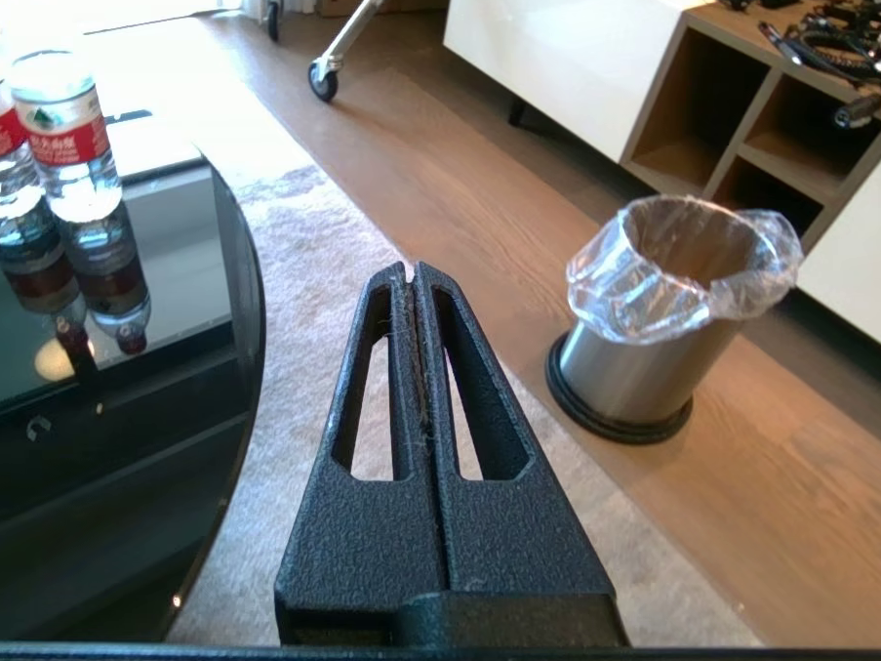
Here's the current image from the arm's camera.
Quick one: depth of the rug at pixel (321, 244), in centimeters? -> 124.1 cm.
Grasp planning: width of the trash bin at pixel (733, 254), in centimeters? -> Something like 22.6 cm.
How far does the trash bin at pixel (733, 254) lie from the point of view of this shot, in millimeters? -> About 871 mm.
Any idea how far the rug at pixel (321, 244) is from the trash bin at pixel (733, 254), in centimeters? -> Approximately 69.4 cm.
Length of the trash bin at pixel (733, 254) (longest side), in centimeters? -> 36.9 cm.
